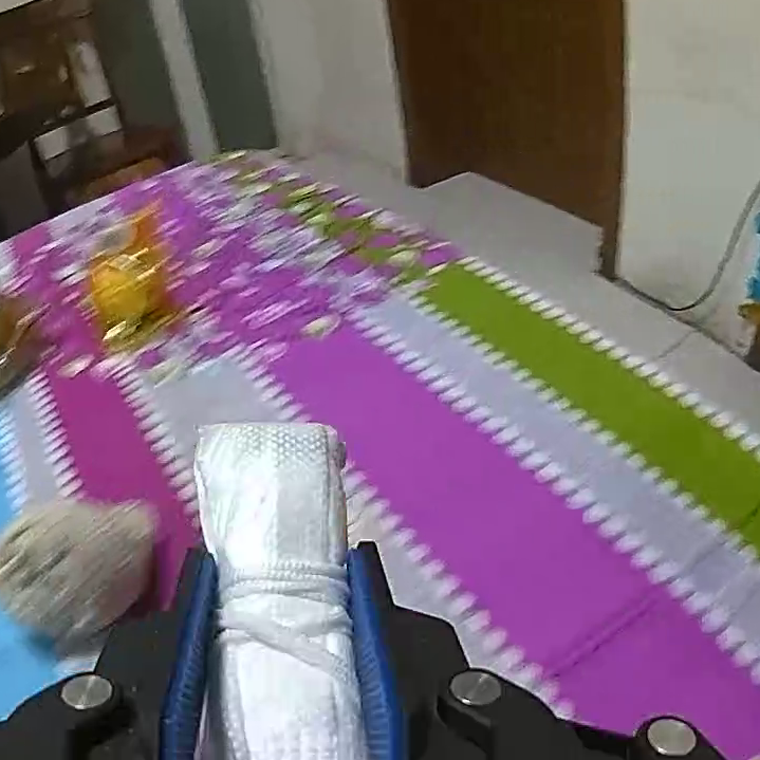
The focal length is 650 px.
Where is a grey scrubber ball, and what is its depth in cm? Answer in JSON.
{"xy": [73, 561], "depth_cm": 21.3}
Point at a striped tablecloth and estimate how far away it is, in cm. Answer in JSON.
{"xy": [490, 434], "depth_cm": 26.9}
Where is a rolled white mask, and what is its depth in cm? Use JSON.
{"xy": [279, 561], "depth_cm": 11.5}
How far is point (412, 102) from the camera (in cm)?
203.0
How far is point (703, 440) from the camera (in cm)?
24.0
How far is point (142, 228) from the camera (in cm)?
41.1
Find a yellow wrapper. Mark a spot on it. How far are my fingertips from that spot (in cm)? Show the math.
Where the fingertips would meet: pixel (286, 586), depth ≈ 13.1 cm
Yellow wrapper: pixel (126, 292), depth ≈ 37.6 cm
Forward = object depth - fingertip depth = 37.6 - 13.1 = 24.5 cm
Right of the fingertips ≈ -9.6 cm
Down from the fingertips ≈ -10.9 cm
Distance = sqrt(forward^2 + right^2 + down^2) = sqrt(24.5^2 + (-9.6)^2 + (-10.9)^2) = 28.5 cm
